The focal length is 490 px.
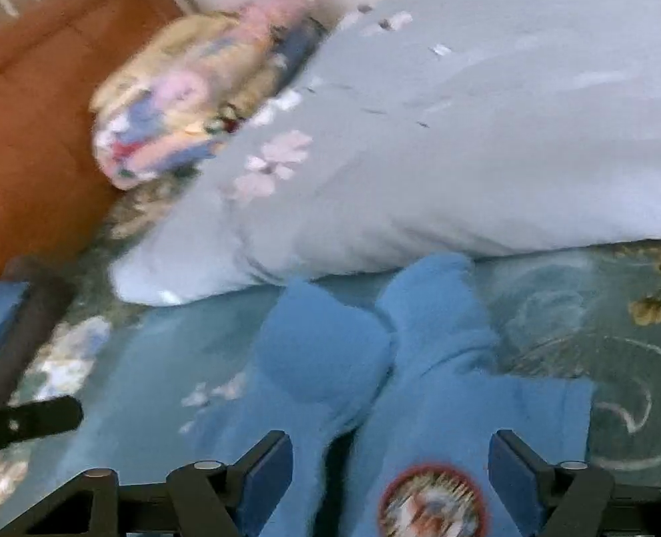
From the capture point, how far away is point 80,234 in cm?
110.1

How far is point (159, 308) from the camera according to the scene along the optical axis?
0.63 metres

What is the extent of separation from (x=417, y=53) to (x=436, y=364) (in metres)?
0.61

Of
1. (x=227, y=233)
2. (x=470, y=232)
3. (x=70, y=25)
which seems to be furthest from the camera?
(x=70, y=25)

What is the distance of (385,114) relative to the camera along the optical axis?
586 mm

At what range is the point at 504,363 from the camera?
0.30 metres

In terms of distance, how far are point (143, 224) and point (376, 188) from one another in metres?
0.64

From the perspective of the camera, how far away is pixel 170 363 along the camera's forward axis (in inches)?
20.70

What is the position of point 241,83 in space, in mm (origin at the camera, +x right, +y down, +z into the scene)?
(-198, -401, 1022)

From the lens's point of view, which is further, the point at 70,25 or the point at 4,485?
the point at 70,25

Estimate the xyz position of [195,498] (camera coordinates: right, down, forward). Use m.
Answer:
(-0.024, 0.039, 0.078)

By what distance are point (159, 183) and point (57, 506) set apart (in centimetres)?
109.9

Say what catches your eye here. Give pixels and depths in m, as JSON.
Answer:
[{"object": "pale grey-blue duvet", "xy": [531, 139], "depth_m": 0.400}, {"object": "round red-rimmed badge", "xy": [433, 517], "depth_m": 0.215}]

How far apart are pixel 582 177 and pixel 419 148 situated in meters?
0.18

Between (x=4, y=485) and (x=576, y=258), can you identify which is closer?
(x=576, y=258)

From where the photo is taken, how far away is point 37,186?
101.8 centimetres

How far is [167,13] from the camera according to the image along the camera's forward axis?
141.5cm

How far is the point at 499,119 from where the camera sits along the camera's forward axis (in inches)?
17.80
